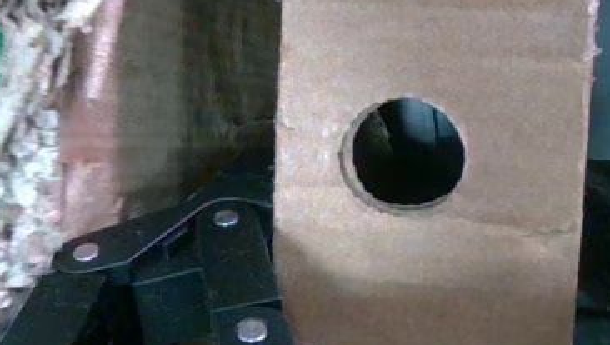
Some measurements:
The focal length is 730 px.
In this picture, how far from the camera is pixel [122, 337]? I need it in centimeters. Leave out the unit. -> 11.8
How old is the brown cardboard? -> Can't tell from the photo.
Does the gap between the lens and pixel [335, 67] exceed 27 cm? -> Nope.
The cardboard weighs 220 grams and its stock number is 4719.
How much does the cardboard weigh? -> The cardboard weighs 220 grams.
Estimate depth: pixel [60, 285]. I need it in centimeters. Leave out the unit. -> 11.1
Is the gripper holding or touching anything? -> A piece of cardboard is in front of the gripper, but it isn't clear whether the gripper is holding or touching it.
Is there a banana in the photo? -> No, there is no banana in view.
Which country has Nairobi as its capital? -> Nairobi is the capital of Kenya.
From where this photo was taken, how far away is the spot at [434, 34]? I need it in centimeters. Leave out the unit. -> 11.4
